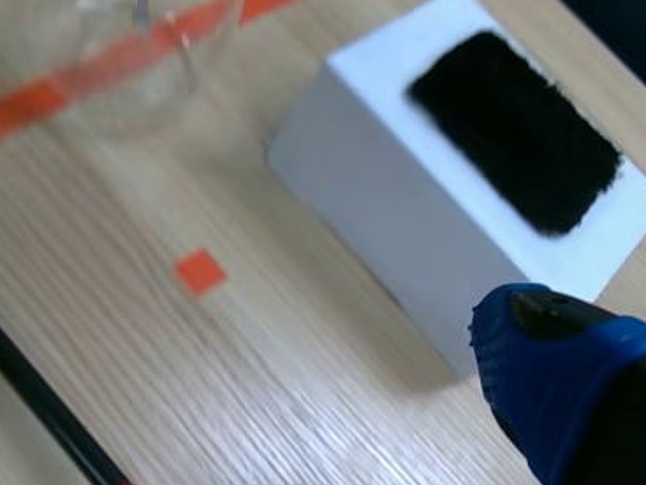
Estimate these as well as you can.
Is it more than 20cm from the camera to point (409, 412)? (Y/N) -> Y
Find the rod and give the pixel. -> (18, 369)
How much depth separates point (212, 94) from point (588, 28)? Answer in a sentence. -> Depth difference is 22.4cm.
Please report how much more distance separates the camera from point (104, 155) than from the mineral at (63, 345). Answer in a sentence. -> No mineral in view, so I can't say.
